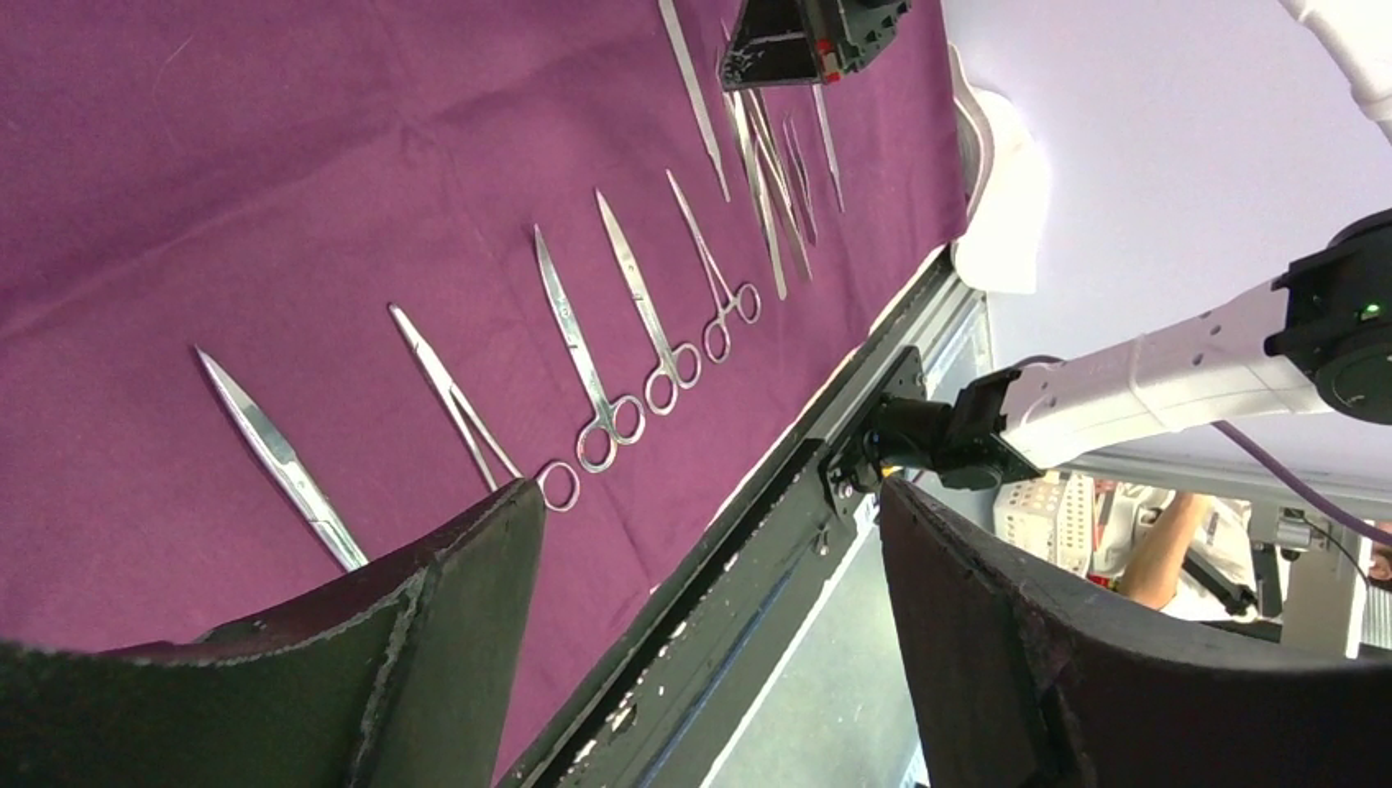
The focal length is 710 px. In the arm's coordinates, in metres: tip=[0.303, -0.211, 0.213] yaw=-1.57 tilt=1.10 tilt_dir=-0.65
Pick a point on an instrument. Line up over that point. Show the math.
Instrument: pixel (268, 444)
Where the gripper would land: (318, 415)
Gap right in the image ~ -0.018 m
Gap up in the image ~ -0.009 m
Image right, in the arm's axes = (cos(yaw), sin(yaw)) = (cos(-1.57), sin(-1.57)) = (0.001, -1.000)
Image up, in the arm's axes = (-sin(yaw), cos(yaw)) = (1.000, 0.001)
Move = gap right * image right + gap up * image up = -0.018 * (0.001, -1.000) + (-0.009) * (1.000, 0.001) = (-0.009, 0.018) m
Target = tip + move = (0.303, -0.211) + (-0.009, 0.018) = (0.294, -0.193) m
Distance to move = sqrt((-0.009)**2 + 0.018**2) = 0.02012 m
Lined up already (within 0.02 m)? 0.02012 >= 0.02, so no
